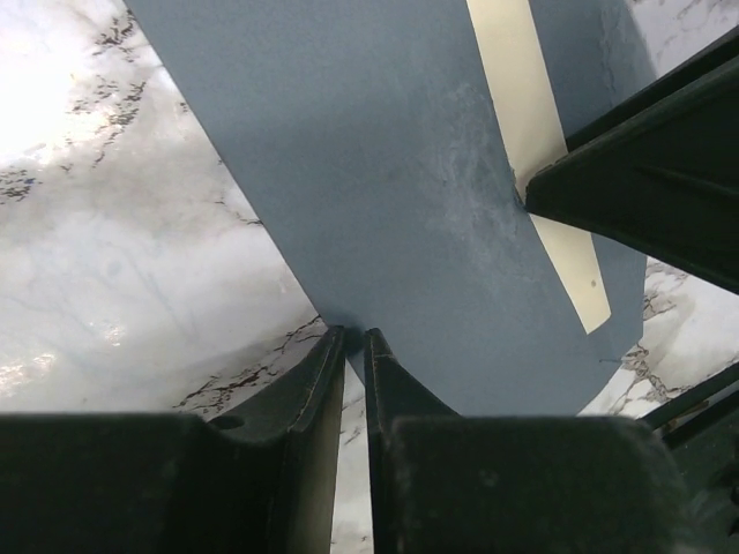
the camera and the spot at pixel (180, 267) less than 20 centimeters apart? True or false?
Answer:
true
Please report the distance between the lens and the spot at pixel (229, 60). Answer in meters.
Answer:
~0.121 meters
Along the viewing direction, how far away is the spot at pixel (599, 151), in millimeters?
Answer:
~128 millimeters
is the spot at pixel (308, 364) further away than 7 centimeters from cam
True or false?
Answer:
true
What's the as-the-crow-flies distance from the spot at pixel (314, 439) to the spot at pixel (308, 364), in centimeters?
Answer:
~2.7 centimeters
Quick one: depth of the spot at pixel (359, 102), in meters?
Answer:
~0.136 meters
